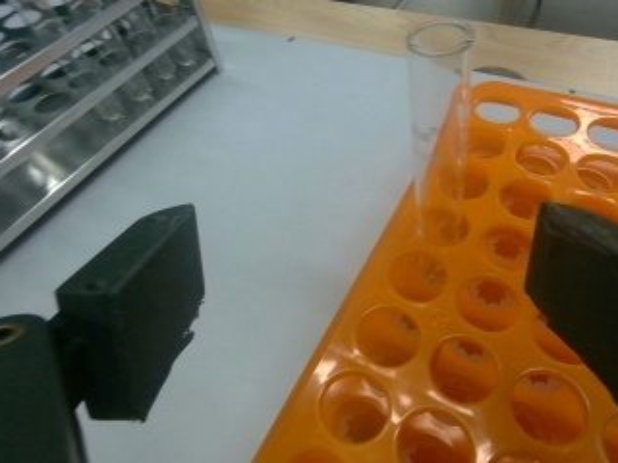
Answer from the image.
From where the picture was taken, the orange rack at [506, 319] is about 4.8in away.
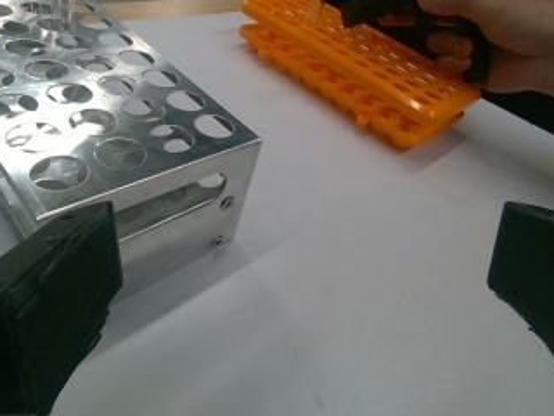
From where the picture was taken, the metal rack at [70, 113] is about 6.0in away.
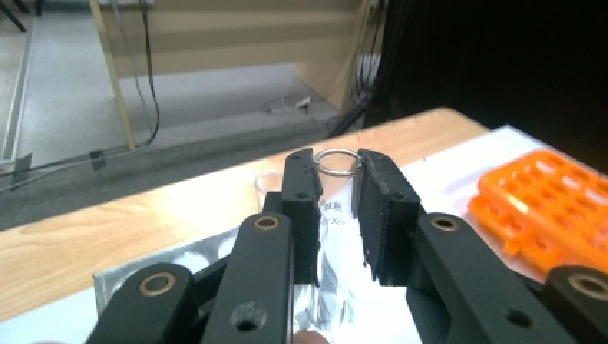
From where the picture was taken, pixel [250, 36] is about 54.1in away.
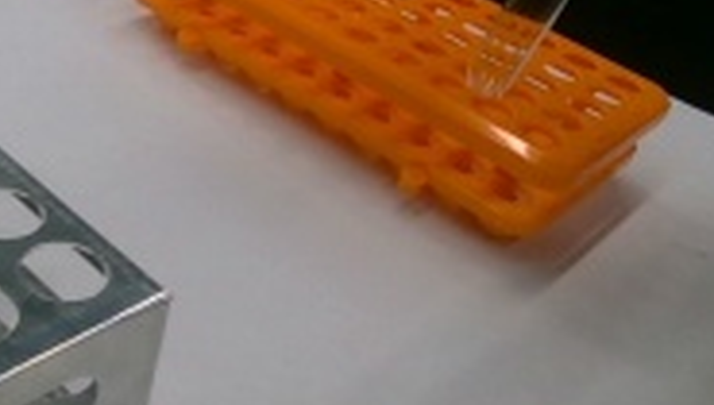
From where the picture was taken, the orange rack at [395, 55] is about 14.7in away.
